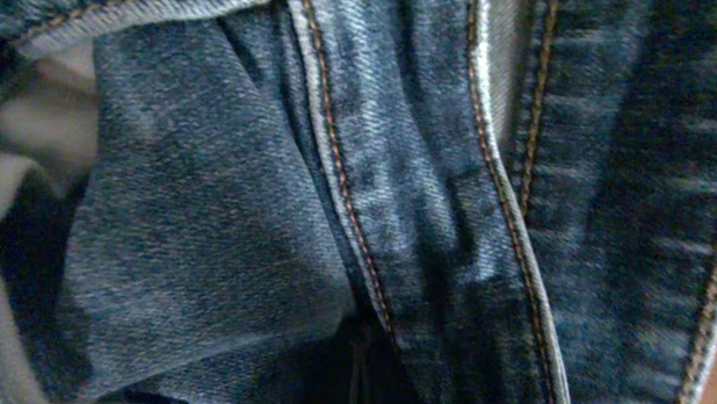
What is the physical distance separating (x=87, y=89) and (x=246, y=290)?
0.05 m

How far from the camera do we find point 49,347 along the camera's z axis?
0.07 meters

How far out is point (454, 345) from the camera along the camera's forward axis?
8.0 centimetres

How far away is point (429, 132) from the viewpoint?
0.08 meters

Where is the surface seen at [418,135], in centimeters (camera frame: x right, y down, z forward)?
(1.2, -1.4, 7.7)

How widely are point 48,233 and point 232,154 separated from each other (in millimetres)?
40

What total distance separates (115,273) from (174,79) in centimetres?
3.6

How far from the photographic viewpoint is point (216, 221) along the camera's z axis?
0.07 m

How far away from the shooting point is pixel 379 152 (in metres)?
0.07

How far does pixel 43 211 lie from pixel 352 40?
0.07m

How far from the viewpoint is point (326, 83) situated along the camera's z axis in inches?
2.80

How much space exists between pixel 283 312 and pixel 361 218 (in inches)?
0.95

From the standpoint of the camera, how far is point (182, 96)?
0.224 ft

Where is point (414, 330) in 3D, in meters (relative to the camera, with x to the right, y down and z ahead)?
(0.012, 0.027, 0.080)

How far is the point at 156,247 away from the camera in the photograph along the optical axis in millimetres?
68

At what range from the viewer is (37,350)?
0.07 meters

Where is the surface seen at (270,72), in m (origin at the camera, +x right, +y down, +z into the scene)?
(-0.017, -0.025, 0.072)
